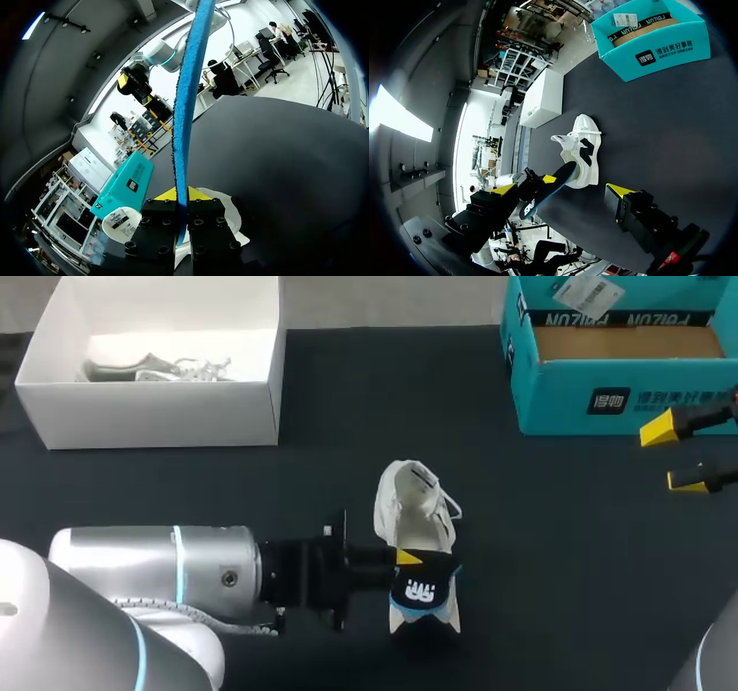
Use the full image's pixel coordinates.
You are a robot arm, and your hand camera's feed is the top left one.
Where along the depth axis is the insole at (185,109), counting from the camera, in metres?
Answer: In this image, the depth of the insole at (185,109) is roughly 0.058m.
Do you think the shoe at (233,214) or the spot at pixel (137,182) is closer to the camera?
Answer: For the shoe at (233,214) versus the spot at pixel (137,182), closer to the camera is the shoe at (233,214).
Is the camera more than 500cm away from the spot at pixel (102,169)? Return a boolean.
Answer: false
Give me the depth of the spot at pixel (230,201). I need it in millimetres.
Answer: The distance from the camera to the spot at pixel (230,201) is 131mm.
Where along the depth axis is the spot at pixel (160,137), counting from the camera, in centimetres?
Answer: The camera sees the spot at pixel (160,137) at a depth of 334.1cm.
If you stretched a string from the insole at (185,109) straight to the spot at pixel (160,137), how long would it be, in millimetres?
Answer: The distance of the insole at (185,109) from the spot at pixel (160,137) is about 3346mm.
